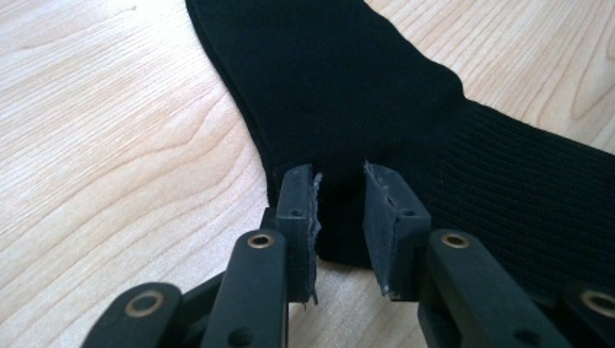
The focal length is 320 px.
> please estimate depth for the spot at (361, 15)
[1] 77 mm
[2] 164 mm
2
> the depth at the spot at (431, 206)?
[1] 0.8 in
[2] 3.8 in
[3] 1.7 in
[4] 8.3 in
2
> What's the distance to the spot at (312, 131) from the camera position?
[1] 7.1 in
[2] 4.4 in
2
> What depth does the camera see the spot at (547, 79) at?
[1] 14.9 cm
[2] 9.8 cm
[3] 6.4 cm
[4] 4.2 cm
1
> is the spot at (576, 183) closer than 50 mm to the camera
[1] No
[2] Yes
1
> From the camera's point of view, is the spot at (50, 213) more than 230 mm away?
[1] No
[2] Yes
1
